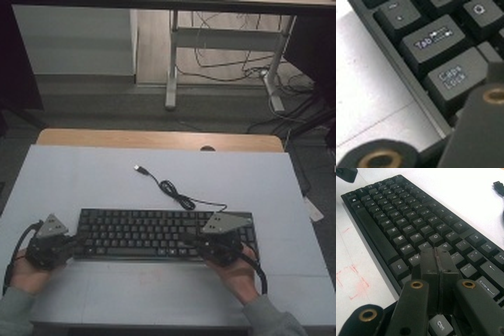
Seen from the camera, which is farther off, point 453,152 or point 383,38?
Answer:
Point 383,38
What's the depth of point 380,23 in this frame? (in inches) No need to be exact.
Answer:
6 inches
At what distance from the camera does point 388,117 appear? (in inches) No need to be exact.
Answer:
6 inches
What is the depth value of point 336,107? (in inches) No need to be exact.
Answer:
6 inches
